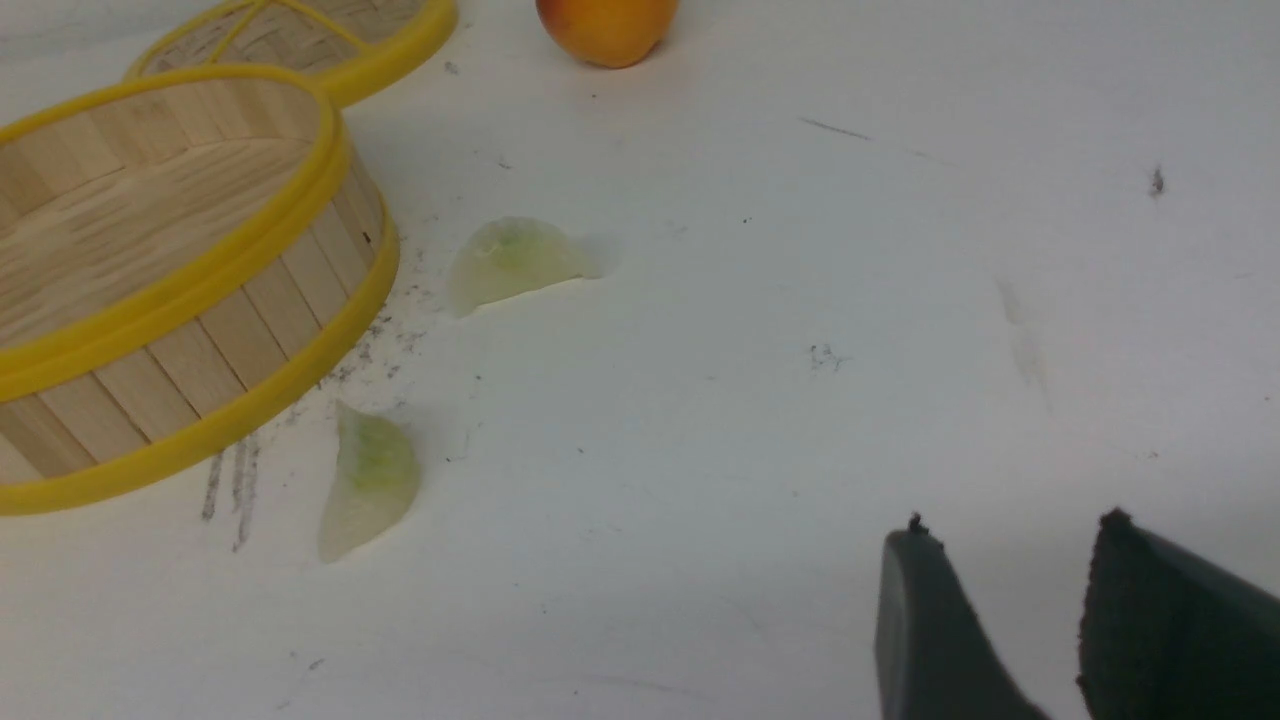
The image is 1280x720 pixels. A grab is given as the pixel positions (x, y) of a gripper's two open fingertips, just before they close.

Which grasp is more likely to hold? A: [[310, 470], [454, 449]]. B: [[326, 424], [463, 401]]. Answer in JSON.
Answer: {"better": "A", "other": "blocked"}

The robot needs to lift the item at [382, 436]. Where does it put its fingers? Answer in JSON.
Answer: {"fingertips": [[317, 481], [447, 460]]}

